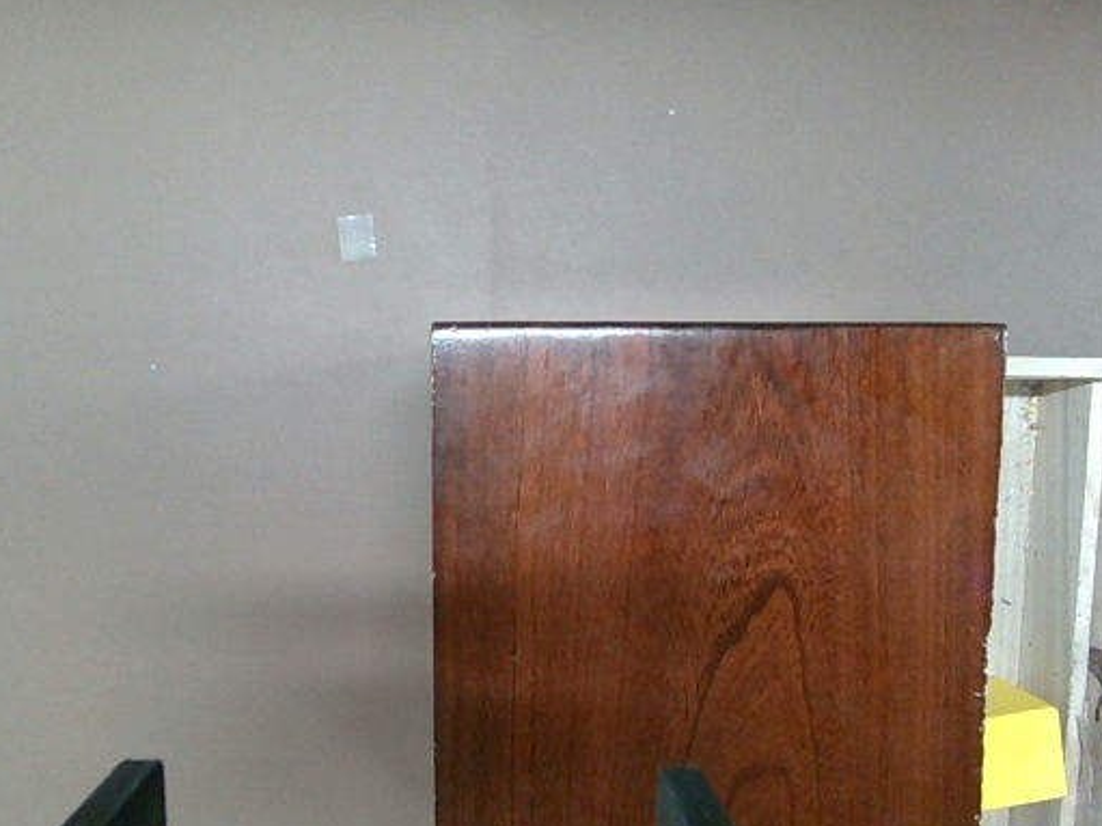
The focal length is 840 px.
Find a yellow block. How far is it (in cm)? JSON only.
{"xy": [1023, 766], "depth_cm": 42.4}
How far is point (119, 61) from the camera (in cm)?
56.4
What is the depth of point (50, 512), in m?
0.592
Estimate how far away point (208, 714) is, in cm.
60.4
